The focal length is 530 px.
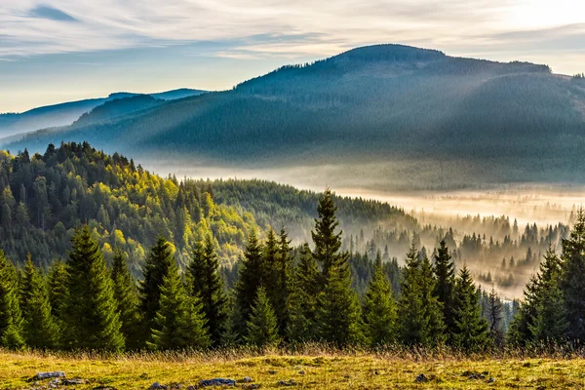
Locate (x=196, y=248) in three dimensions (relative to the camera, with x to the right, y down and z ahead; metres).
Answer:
(-9.39, 5.20, 51.59)

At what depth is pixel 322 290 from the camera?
1887 inches

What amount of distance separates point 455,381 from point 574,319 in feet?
113

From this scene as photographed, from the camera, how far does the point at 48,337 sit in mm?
49125

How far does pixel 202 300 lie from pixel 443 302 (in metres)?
23.0

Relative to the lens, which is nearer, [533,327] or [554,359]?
[554,359]

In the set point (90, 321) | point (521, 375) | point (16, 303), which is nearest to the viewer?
point (521, 375)

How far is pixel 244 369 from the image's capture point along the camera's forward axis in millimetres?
21438

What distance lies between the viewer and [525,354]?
2266 centimetres

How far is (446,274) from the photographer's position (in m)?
56.7

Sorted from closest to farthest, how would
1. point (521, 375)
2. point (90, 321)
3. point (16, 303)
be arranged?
1. point (521, 375)
2. point (90, 321)
3. point (16, 303)

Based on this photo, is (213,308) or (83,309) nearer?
(83,309)

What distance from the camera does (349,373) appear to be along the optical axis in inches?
770

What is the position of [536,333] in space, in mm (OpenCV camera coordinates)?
(20688, 11769, 44688)

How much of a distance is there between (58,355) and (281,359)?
15426mm

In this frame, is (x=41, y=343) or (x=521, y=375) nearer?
(x=521, y=375)

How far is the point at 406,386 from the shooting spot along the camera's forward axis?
17344mm

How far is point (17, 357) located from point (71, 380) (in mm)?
10851

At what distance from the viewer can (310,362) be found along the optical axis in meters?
22.4

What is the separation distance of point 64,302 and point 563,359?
3714 centimetres

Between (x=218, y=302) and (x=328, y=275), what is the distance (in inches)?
440

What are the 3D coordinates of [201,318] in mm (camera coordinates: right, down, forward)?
(-7851, 10623, 45438)

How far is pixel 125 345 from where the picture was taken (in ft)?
160
